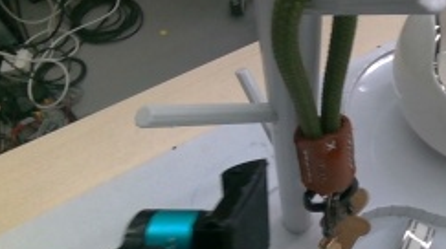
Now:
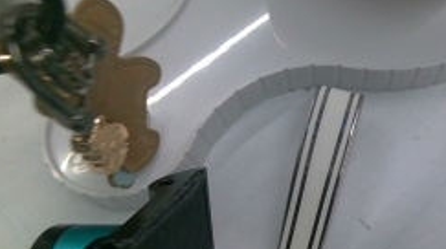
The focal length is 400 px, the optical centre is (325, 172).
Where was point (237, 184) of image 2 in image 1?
out of view
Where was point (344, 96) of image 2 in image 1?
[425, 228]
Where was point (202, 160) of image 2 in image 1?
hidden
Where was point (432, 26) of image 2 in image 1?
out of view
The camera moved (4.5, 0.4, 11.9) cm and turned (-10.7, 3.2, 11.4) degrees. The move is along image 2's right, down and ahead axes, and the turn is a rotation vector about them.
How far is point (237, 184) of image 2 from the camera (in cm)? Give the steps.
Match in image 1: out of view, so can't triangulate
Estimated depth ~ 15.3 cm
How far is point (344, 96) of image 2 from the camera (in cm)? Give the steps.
Match in image 1: (425, 228)
Lens distortion: small
Without the rotation = (425, 228) rotated by (10.7, -3.2, -11.4) degrees = (403, 135)
Disparity in x = 403 - 344 = 59 px
Pixels from centre = 403 - 325 = 78 px
Depth = (focal length * move right - pixels from centre * move ahead) / disparity = (400 * 4.5 - 78 * 11.9) / 59 = (1800 - 928.2) / 59 = 871.8 / 59 = 14.8 cm
